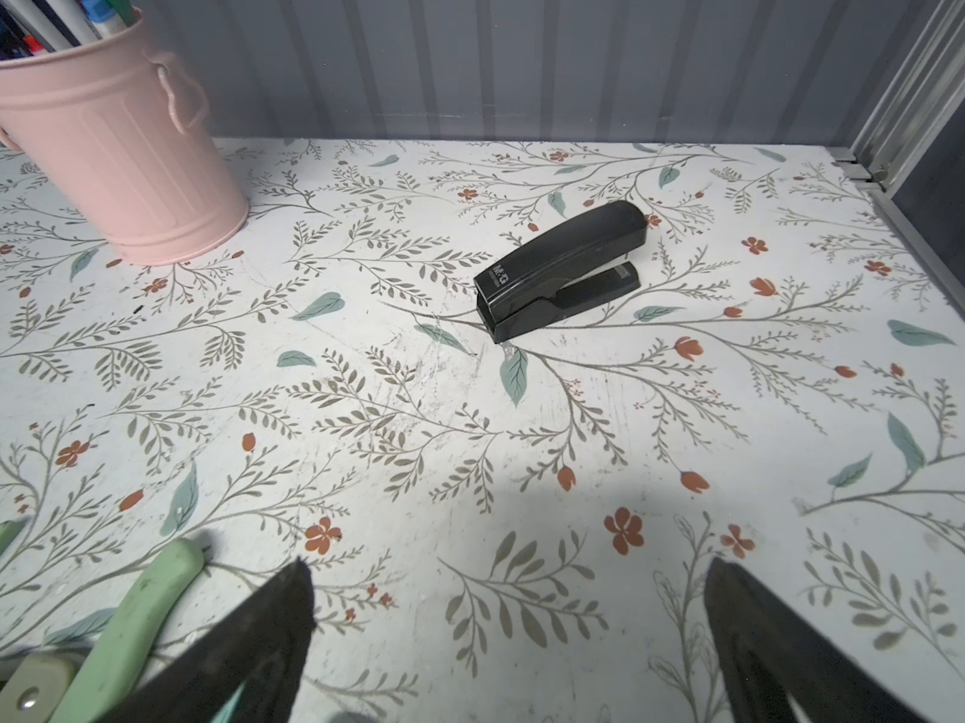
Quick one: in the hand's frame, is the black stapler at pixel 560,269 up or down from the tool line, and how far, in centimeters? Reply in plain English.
For the arm to point straight at the black stapler at pixel 560,269, its up/down shift in the end effector's frame is 2.9 cm up.
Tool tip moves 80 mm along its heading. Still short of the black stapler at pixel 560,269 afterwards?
yep
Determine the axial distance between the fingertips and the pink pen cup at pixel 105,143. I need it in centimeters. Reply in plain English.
The forward distance from the fingertips along the tool axis to the pink pen cup at pixel 105,143 is 19.1 cm.
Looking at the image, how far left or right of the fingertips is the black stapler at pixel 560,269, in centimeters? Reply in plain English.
The sideways correction needed to align the end effector with the black stapler at pixel 560,269 is 2.1 cm right.
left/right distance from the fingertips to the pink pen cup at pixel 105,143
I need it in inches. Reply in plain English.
To line the gripper up with the pink pen cup at pixel 105,143, it needs to move 9.3 in left.
